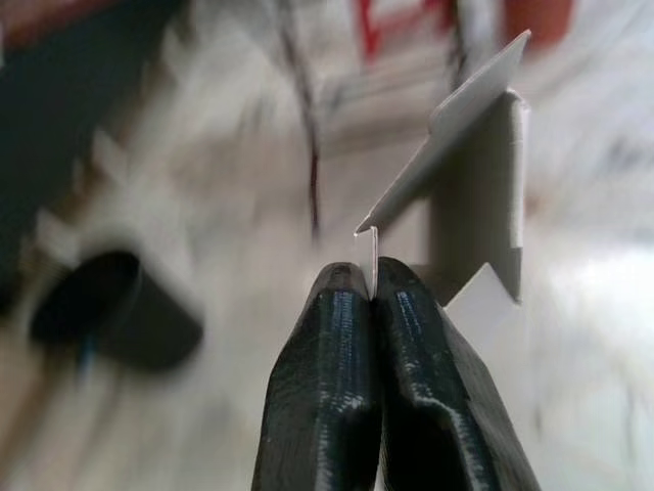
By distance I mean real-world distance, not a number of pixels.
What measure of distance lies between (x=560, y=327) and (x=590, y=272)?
0.134 m

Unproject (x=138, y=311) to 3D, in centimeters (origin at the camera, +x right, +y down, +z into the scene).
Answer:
(-39.7, 13.6, 86.7)

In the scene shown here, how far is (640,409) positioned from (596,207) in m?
0.416

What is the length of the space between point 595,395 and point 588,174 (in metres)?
0.491

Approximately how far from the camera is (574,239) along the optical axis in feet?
2.945

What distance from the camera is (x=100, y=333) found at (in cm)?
83.8

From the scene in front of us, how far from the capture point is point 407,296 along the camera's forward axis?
0.229ft

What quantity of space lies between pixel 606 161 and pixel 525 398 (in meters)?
0.578

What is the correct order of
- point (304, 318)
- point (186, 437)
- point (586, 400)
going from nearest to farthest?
1. point (304, 318)
2. point (586, 400)
3. point (186, 437)

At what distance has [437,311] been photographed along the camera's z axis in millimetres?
67

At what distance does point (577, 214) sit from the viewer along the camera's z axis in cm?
92.0

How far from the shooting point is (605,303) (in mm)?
838

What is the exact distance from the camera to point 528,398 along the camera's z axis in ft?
2.684

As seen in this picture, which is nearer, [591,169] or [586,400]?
[586,400]

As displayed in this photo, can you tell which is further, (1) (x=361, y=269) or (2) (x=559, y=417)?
(2) (x=559, y=417)

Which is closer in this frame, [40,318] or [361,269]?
[361,269]

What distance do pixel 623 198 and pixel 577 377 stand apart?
40.4 centimetres

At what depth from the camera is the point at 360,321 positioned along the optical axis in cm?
6.6

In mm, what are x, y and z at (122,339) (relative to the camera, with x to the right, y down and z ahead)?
(-428, 193, 861)

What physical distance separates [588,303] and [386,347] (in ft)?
3.108

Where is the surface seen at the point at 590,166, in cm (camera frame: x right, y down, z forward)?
(61.4, -18.8, 96.9)

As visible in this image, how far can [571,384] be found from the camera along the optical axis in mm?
809

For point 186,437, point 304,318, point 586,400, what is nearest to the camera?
point 304,318
